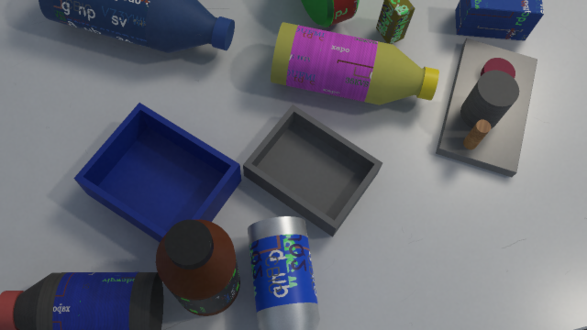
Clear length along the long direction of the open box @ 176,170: 10 centimetres
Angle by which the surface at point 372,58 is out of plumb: 82°
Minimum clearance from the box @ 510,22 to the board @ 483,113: 1 centimetre
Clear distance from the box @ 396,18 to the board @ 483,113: 6 centimetres
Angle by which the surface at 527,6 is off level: 1°
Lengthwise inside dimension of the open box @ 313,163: 9 centimetres
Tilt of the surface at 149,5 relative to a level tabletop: 22°
